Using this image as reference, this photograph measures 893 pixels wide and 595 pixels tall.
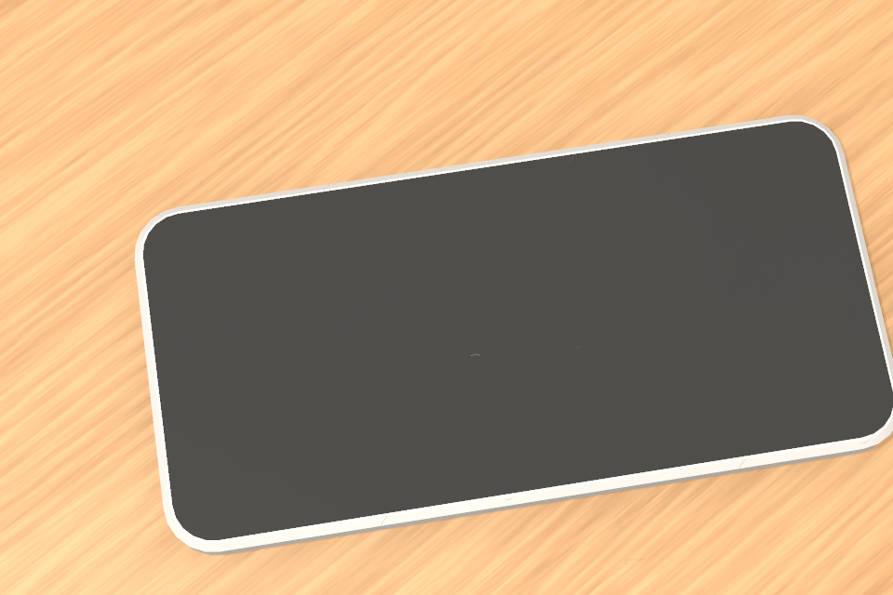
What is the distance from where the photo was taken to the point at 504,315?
1.082 ft

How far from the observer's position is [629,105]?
0.351 meters

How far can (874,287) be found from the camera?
0.333 metres

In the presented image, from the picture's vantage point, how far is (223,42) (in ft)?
1.162

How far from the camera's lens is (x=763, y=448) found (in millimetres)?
323

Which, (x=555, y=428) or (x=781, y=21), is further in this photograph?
(x=781, y=21)

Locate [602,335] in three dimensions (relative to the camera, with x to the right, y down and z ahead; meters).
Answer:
(0.031, 0.007, 0.329)

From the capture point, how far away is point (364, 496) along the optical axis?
32.0 centimetres

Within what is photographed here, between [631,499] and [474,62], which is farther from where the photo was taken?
[474,62]

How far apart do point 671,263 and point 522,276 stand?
0.030 metres

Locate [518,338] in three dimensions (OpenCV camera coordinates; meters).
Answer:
(0.014, 0.008, 0.329)

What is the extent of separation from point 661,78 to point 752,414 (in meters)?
0.075

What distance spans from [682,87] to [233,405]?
11.5 cm

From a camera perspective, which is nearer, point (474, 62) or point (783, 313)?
point (783, 313)

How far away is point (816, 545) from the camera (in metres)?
0.326

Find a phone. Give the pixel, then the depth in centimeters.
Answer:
[510,334], 32.9 centimeters

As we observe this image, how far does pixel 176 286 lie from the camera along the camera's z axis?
331 millimetres

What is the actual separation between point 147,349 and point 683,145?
0.115m
